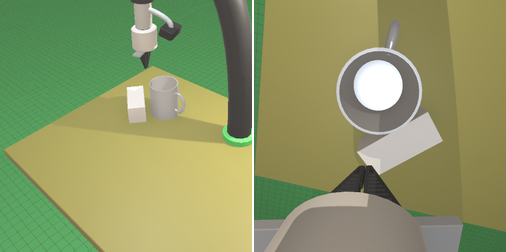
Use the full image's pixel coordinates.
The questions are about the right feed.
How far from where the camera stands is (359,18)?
22.4cm

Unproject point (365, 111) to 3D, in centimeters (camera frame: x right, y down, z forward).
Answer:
(-2.2, -2.3, 23.9)

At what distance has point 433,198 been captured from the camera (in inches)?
13.32

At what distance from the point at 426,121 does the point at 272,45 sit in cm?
25.8

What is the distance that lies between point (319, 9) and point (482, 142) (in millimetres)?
357

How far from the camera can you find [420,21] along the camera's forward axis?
0.227m

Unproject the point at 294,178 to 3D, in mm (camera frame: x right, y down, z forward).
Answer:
(-174, 107, 312)

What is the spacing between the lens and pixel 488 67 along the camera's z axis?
9.87 inches

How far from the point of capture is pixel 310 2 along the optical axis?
0.710 feet

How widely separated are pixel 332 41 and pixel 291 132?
0.174 metres

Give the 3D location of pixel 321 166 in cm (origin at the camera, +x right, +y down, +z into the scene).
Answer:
(-11.6, 8.1, 30.5)

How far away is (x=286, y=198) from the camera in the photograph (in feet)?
3.913

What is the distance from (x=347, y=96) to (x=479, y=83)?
0.223 metres

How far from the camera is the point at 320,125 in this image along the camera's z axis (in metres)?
0.277

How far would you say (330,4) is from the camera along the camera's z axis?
0.714ft

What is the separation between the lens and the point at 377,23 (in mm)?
227

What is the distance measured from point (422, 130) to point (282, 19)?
260mm
